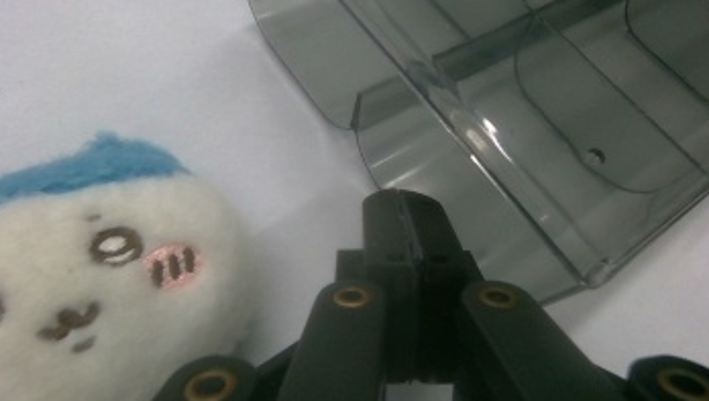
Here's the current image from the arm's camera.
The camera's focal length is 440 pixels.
Q1. How far does the camera sit from point column 271, row 147 in cm?
A1. 12.4

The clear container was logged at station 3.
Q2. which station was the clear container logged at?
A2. The clear container was logged at station 3.

Q3. Looking at this photo, would you say point column 216, row 210 is nearer to the camera than point column 657, row 296? True or false?
A3. True.

Q4. Of the two, point column 37, row 133 and the white plush at pixel column 68, row 292, which is closest to the camera?
A4. white plush at pixel column 68, row 292

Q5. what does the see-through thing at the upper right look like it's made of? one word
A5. Plastic

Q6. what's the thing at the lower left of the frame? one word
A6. Plush

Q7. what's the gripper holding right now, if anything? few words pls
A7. Nothing, the jaws are closed and empty

Q8. Point column 534, row 127 closer than point column 164, row 198? True or false?
A8. False.

